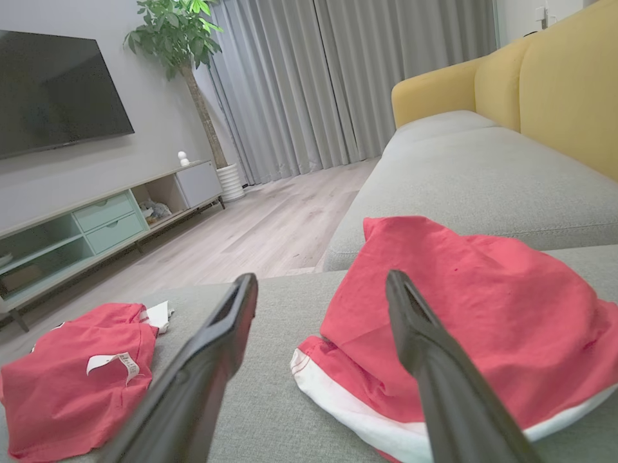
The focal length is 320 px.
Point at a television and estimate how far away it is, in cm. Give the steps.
Position in the image: (17, 90)
Edge pixels: (5, 31), (29, 152)
Size in the image = √((29 - 5)² + (152 - 31)²) = 123 px
Actual size ≈ 74.9 cm
Distance from the camera = focal length · actual size / size in the image = 320 · 74.9 / 123 = 194.9 cm
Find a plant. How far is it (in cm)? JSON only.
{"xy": [172, 37], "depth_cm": 272.3}
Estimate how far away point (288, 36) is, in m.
3.232
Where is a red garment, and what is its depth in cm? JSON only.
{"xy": [550, 339], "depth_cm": 17.4}
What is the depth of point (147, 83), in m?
2.814
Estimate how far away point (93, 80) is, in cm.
227.6
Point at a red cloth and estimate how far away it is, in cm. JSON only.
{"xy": [69, 407], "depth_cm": 27.2}
